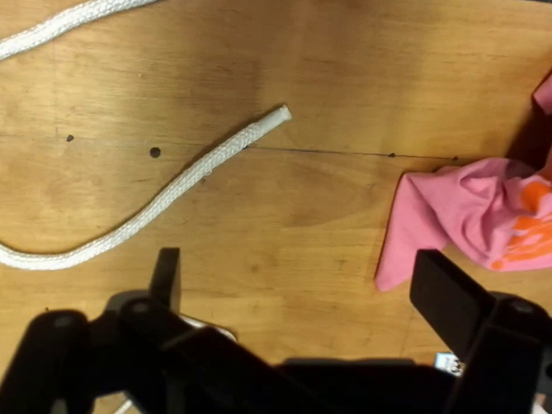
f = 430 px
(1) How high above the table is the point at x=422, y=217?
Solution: approx. 0.016 m
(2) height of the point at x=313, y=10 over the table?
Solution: approx. 0.000 m
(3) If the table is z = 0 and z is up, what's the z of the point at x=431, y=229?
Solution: approx. 0.019 m
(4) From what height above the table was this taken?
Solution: approx. 0.369 m
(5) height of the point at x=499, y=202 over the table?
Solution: approx. 0.055 m
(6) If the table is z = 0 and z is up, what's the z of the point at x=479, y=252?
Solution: approx. 0.047 m
